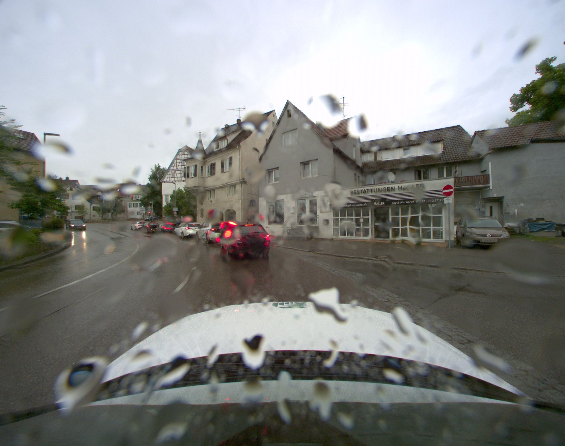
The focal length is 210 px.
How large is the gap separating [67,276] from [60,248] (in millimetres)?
9051

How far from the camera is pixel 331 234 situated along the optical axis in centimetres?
1580

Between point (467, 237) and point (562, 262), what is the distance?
155 inches

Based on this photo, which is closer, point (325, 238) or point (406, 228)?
point (406, 228)

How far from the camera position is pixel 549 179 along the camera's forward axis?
1639 cm

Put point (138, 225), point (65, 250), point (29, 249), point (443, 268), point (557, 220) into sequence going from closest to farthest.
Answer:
point (443, 268)
point (29, 249)
point (65, 250)
point (557, 220)
point (138, 225)

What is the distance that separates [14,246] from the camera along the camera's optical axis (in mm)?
9230

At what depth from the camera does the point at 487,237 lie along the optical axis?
10869 millimetres

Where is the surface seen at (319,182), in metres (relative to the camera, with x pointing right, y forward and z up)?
(2.57, 16.46, 2.99)

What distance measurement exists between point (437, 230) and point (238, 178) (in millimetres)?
17716

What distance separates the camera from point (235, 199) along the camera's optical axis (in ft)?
74.5

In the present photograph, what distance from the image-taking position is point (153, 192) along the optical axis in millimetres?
68972

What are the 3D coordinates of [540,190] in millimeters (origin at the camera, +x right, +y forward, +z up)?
(19910, 16591, 2421)

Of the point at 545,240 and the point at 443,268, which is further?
the point at 545,240

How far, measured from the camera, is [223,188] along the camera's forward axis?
24.3 meters

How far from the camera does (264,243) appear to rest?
836cm

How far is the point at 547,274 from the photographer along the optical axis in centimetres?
628

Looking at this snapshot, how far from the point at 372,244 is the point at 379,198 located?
3.12 metres

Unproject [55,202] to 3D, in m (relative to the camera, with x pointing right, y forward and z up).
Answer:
(-13.45, 12.30, 1.09)

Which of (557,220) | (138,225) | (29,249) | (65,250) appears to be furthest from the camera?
(138,225)

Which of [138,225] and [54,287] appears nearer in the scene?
[54,287]

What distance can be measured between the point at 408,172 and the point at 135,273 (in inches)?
941

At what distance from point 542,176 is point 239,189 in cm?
2571
